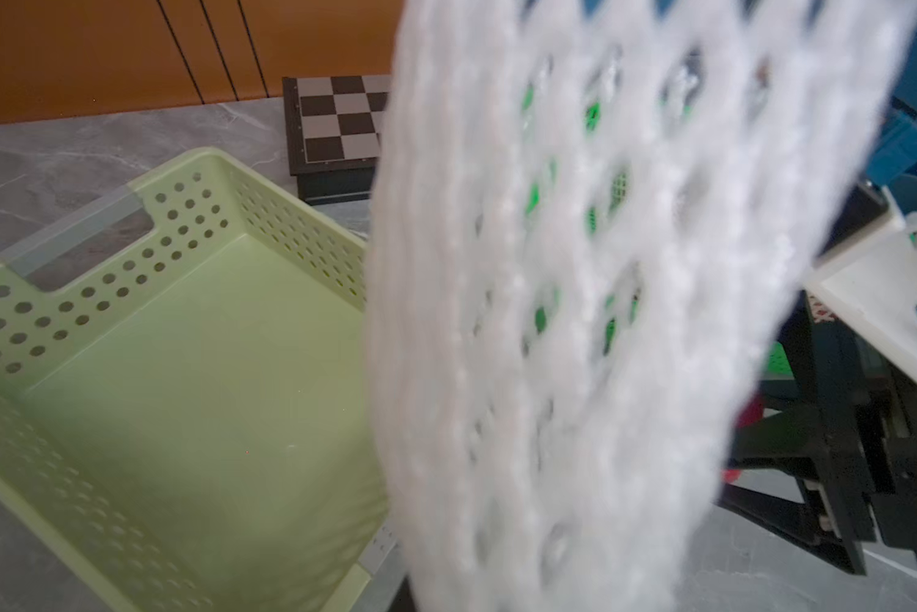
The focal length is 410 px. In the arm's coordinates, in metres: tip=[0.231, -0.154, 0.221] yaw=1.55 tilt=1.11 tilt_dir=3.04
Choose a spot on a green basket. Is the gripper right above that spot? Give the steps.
Green basket: pixel (149, 403)
Where the gripper would land: (448, 597)
Gap right in the image ≈ -0.220 m
Gap up in the image ≈ 0.106 m
Image right, in the arm's axes = (cos(yaw), sin(yaw)) = (cos(1.55), sin(1.55)) = (0.021, 1.000)
Image up, in the arm's axes = (-sin(yaw), cos(yaw)) = (-1.000, 0.021)
Move = gap right × image right + gap up × image up = -0.220 × (0.021, 1.000) + 0.106 × (-1.000, 0.021) = (-0.111, -0.218) m
Target = tip + move = (0.231, -0.154) + (-0.111, -0.218) = (0.120, -0.372) m
Length of the move = √((-0.111)² + (-0.218)²) = 0.245 m
Lined up (within 0.02 m)? 0.245 ≥ 0.02, so no
